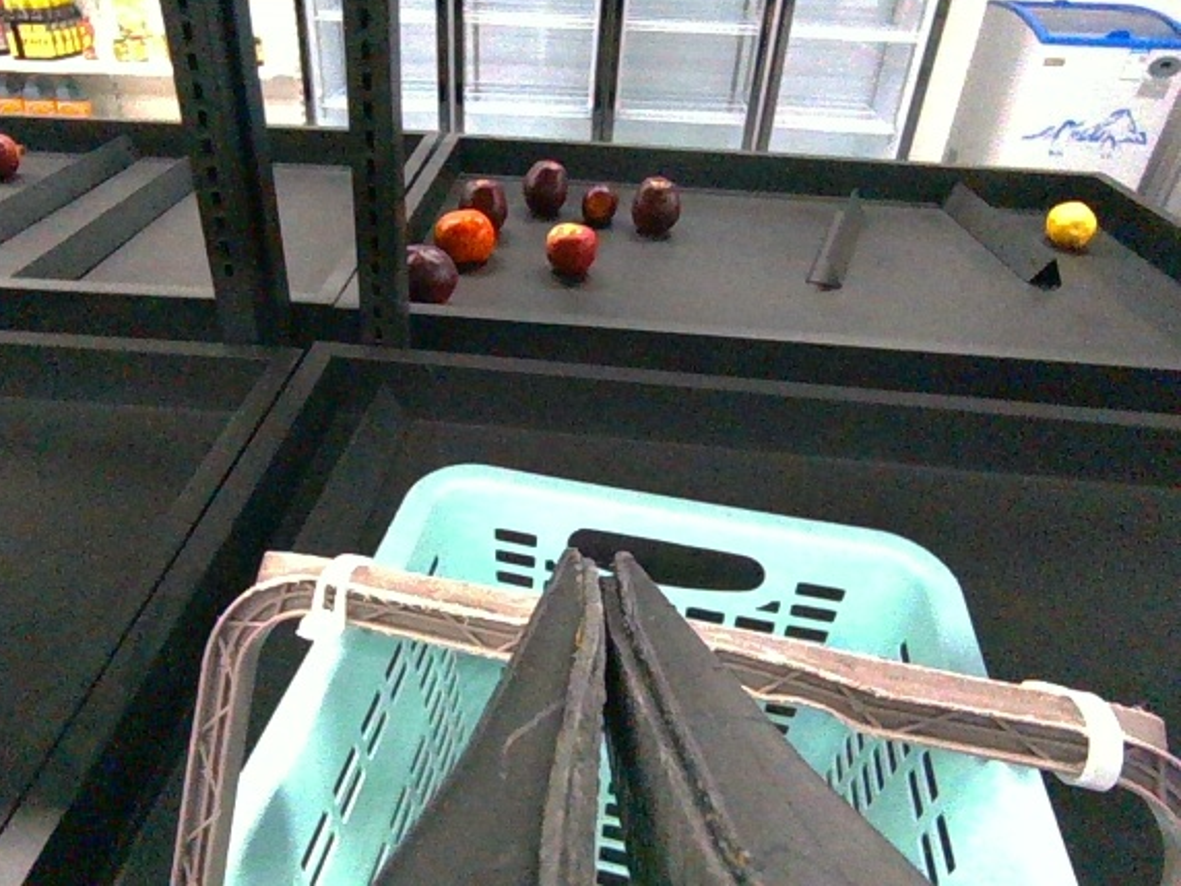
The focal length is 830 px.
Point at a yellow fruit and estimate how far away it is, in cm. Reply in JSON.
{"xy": [1072, 224], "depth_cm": 134.6}
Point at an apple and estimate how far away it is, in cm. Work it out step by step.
Location: (572, 244)
Edge pixels: (571, 224), (571, 275)
Span in pixels = 275 - 224 = 51 px
True span ≈ 7.5 cm
Depth = focal length × true span / span in pixels = 830 × 7.5 / 51 = 122.1 cm
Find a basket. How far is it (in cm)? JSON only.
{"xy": [370, 725], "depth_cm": 37.4}
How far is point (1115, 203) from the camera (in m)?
1.422
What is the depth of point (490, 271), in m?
1.222
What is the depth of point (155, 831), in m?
0.490
